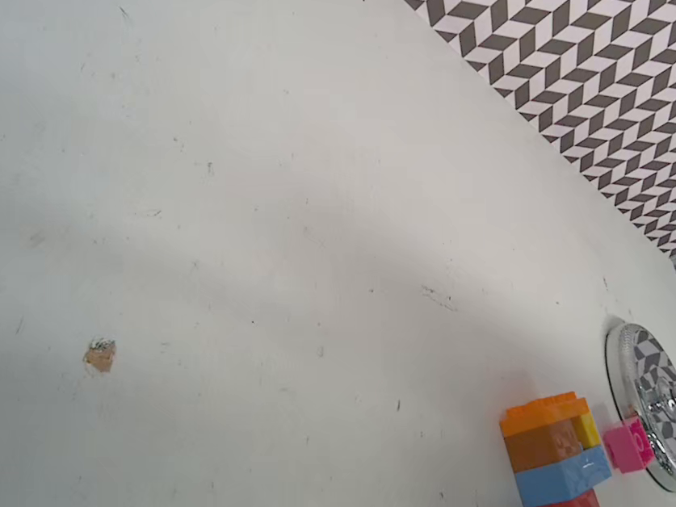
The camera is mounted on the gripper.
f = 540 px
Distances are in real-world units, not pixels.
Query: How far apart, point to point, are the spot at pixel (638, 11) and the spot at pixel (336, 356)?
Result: 47.1cm
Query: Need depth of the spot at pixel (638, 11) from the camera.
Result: 50.9cm
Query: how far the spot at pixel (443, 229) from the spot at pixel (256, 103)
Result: 16.2cm
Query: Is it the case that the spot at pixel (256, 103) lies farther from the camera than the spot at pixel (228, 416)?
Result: Yes
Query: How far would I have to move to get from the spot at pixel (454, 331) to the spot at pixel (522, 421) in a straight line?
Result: 6.4cm
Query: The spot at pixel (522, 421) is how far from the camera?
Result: 33.1cm
